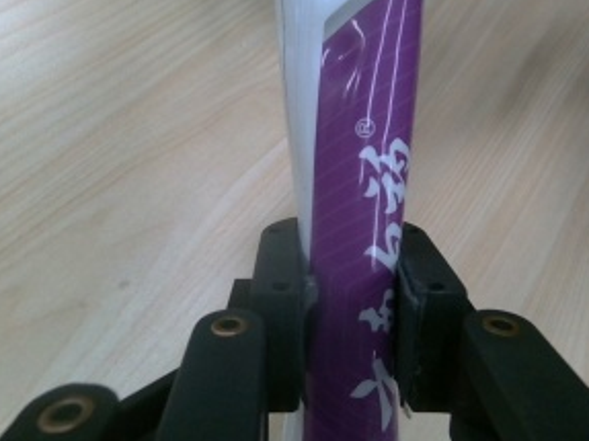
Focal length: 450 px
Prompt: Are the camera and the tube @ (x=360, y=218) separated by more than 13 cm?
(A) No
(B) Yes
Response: A

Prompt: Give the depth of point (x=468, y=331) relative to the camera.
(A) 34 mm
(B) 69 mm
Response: B

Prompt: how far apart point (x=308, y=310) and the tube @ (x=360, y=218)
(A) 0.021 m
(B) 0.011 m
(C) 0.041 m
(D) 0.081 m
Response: A

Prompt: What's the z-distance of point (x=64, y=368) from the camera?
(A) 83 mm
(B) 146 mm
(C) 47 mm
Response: B

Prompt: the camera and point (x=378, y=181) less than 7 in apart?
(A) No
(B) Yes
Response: B

